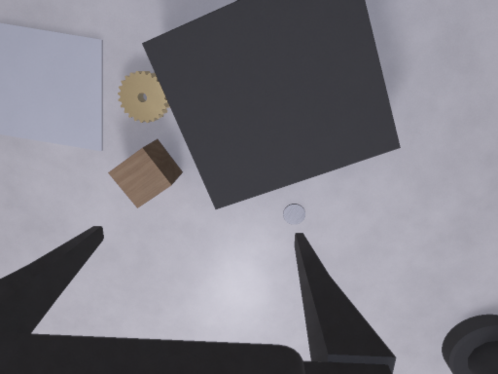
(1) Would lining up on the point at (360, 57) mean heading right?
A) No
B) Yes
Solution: B) Yes
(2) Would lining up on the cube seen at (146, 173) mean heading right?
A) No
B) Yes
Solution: A) No
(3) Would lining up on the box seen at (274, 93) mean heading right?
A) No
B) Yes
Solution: B) Yes
